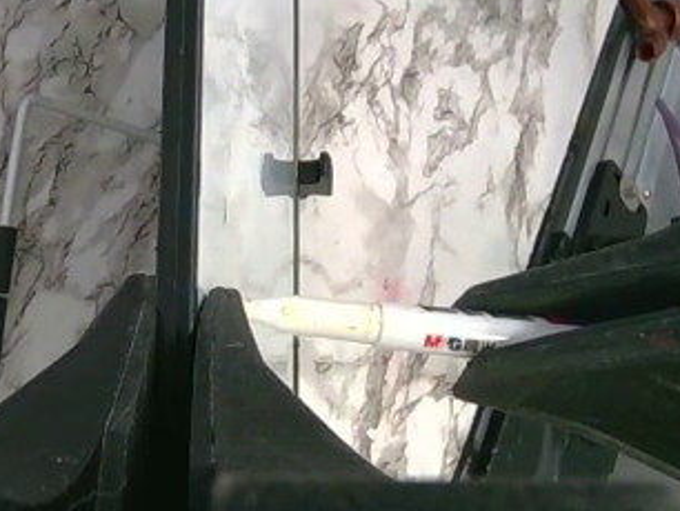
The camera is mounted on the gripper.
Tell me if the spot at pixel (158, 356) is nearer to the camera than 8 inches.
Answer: yep
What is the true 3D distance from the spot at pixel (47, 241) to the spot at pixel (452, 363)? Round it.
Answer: 11 inches
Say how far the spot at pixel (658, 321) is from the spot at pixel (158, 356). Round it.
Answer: 4 inches
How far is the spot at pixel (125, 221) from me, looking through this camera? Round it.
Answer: 15 inches
